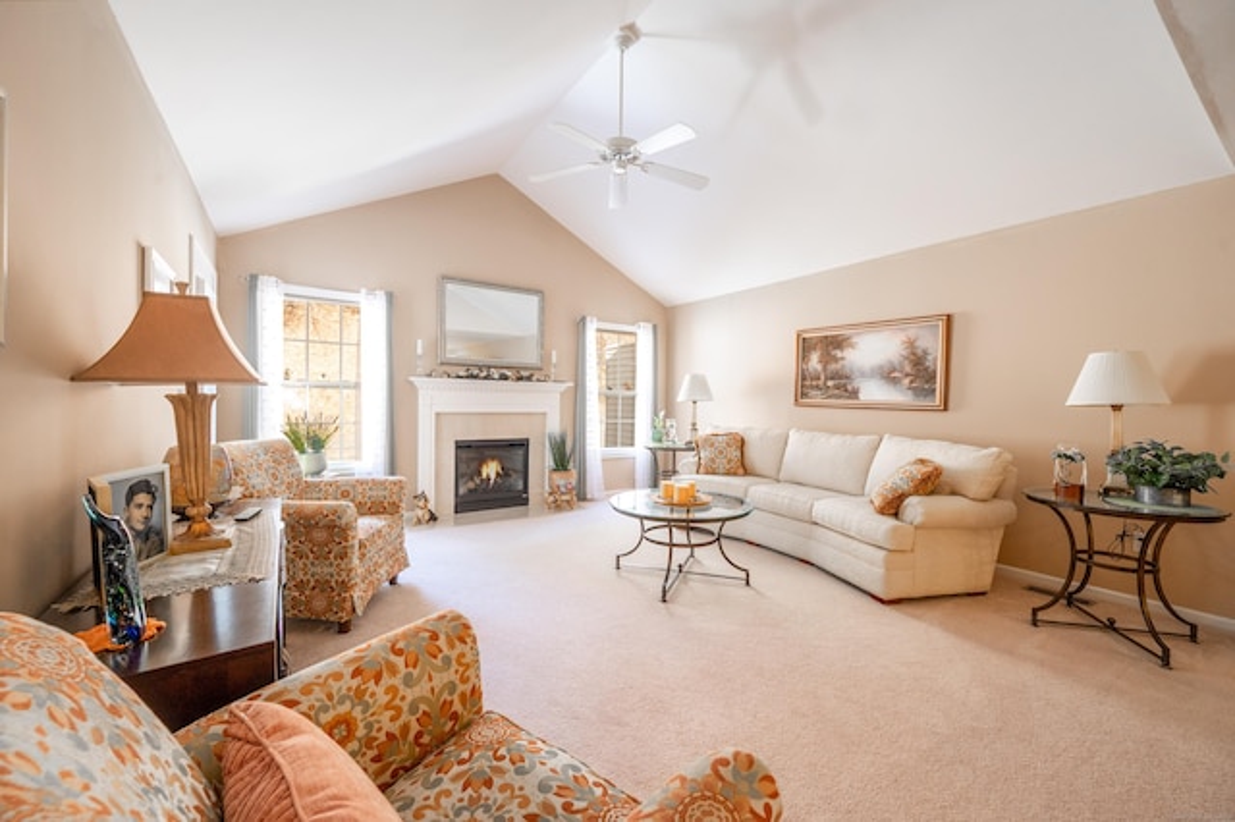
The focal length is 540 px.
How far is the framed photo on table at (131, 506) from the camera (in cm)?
159.9
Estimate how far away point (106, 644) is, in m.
1.13
